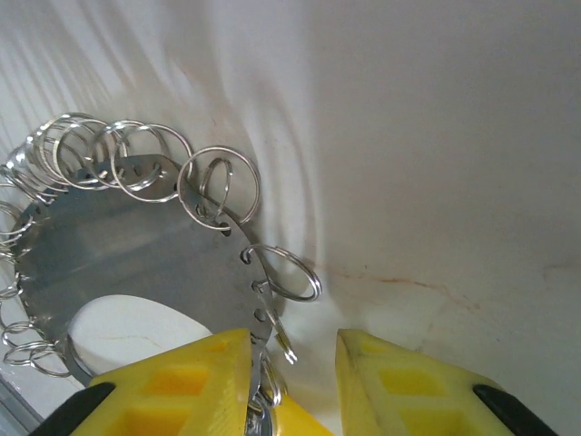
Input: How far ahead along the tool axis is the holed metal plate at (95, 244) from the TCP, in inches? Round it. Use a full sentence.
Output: In the pointing direction, the distance still to close between the jaws and the holed metal plate at (95, 244) is 2 in.
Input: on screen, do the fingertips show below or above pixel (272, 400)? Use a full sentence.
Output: In the image, the fingertips are above pixel (272, 400).
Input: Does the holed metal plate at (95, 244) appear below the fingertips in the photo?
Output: No.
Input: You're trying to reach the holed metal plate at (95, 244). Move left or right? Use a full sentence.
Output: Measured against the claw, the holed metal plate at (95, 244) lies left.
